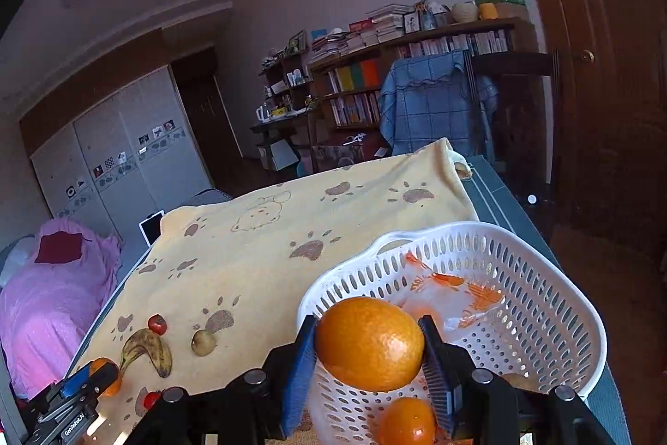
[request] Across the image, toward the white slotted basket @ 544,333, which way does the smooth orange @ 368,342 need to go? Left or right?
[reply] right
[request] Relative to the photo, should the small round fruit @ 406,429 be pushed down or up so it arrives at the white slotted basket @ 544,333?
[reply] up
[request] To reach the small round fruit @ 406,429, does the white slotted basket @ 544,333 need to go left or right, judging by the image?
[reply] left
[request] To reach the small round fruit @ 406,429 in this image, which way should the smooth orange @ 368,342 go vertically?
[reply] down
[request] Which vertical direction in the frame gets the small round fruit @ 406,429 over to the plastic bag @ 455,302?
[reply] up
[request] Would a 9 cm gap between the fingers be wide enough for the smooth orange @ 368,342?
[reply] Yes.
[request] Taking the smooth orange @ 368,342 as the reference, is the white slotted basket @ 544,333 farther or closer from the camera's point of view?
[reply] farther
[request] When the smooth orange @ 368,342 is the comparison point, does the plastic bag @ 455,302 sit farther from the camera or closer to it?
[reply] farther
